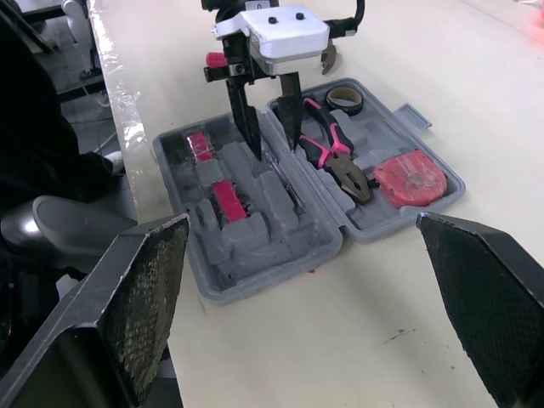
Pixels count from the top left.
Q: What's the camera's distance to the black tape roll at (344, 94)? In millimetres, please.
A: The camera is 378 mm from the black tape roll at (344, 94).
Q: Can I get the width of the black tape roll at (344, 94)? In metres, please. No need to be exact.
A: 0.04 m
